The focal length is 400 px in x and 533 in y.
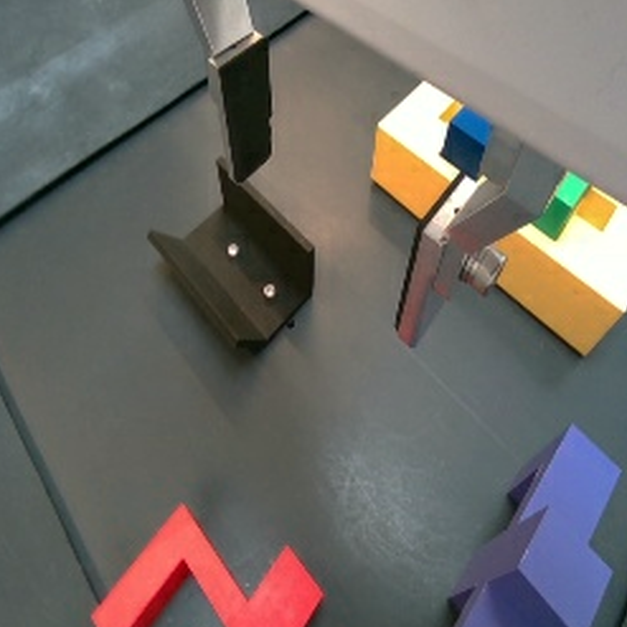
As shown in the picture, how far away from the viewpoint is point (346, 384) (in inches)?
12.73

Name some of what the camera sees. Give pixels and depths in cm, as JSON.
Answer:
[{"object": "fixture", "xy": [242, 267], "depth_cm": 36.6}]

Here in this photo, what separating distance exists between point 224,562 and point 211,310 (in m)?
0.136

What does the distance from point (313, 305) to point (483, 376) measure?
5.88 inches

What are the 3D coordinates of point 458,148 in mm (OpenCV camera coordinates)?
(126, -108, 347)

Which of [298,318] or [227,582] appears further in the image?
[298,318]

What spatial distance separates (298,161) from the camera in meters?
0.436

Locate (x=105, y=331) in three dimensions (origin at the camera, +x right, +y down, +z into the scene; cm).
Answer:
(-18.2, 1.2, 34.0)

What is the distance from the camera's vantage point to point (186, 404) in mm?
313

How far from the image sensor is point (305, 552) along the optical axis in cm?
27.0

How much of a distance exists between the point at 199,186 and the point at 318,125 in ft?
0.488

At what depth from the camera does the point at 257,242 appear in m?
0.376

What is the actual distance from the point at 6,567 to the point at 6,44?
510 millimetres

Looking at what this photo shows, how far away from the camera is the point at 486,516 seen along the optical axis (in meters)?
0.282

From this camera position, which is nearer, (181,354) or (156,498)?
(156,498)

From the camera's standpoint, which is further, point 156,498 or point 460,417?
point 460,417

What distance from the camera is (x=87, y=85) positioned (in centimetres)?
46.6

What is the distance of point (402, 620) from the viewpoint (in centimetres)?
25.4
